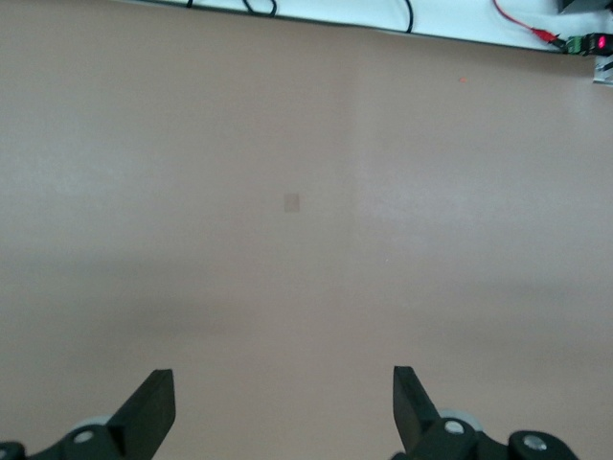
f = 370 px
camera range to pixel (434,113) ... 596 millimetres
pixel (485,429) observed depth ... 627 millimetres
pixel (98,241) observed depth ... 567 millimetres
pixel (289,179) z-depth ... 584 millimetres
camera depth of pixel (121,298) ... 573 millimetres
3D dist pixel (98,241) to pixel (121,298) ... 94 millimetres
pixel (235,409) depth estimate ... 594 millimetres
